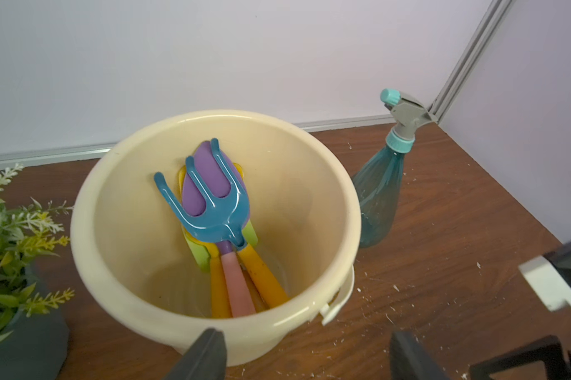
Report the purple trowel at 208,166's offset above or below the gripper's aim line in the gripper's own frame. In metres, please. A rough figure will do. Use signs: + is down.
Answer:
0.04
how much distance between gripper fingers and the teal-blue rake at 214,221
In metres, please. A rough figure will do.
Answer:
0.21
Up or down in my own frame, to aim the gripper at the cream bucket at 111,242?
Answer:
down
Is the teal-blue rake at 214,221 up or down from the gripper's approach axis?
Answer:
down
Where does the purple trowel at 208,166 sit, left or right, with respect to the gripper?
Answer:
left
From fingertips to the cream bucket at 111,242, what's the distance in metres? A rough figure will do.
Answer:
0.17
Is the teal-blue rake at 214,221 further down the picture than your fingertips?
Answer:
no
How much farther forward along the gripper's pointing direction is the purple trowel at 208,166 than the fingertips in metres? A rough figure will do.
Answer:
0.20
